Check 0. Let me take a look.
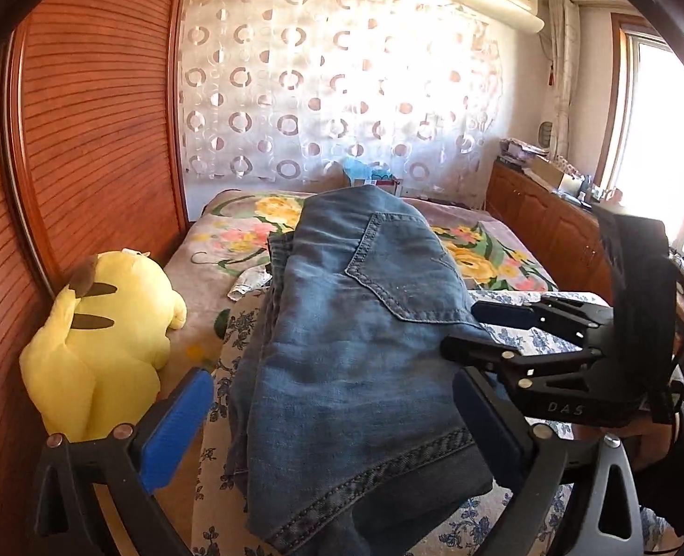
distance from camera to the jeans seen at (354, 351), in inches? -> 6.2
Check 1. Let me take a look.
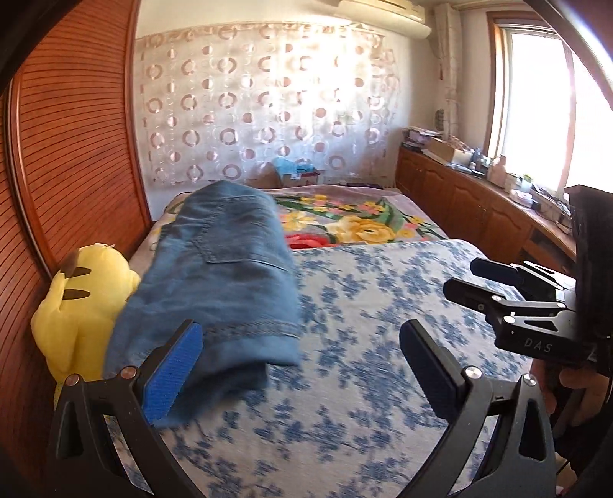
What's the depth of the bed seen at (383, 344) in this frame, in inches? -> 10.0
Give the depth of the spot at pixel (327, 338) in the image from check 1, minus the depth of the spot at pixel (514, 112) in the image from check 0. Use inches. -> -54.7
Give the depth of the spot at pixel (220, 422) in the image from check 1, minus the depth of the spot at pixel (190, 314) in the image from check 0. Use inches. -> -14.1
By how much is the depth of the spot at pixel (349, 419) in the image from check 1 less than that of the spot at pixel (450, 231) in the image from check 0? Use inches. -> 39.9
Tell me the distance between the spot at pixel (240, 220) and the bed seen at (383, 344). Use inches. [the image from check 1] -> 8.9
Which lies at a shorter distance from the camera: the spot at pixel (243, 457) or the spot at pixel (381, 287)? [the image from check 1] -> spot at pixel (243, 457)
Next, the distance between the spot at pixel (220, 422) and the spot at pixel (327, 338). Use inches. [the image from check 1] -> 5.9
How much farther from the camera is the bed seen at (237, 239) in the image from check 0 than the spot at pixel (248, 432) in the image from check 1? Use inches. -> 27.4
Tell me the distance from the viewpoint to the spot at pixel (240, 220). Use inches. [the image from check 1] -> 11.0
